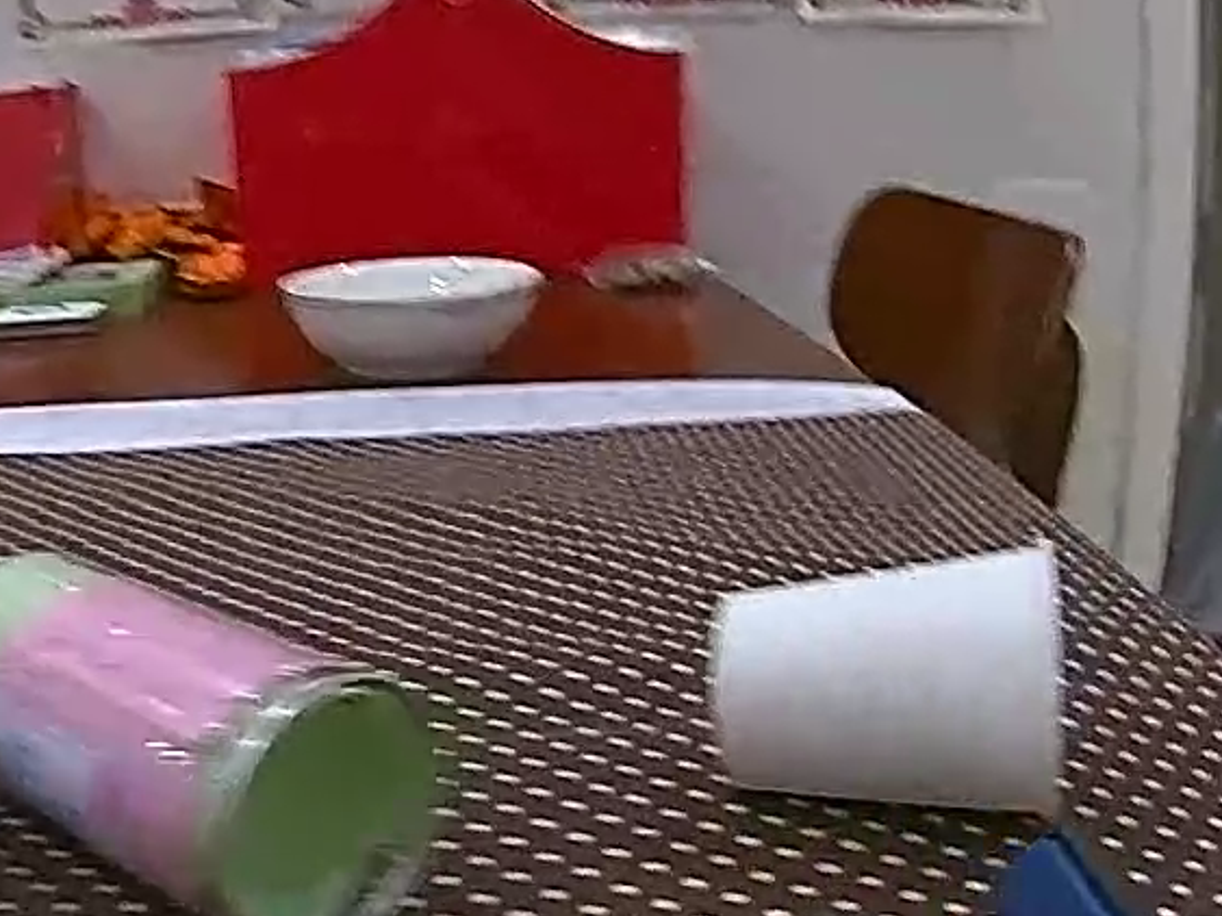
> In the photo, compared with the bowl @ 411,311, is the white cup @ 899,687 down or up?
down
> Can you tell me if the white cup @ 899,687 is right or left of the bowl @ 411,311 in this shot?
right
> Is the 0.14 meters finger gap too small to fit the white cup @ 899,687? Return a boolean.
false
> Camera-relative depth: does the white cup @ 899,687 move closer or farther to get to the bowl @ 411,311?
farther
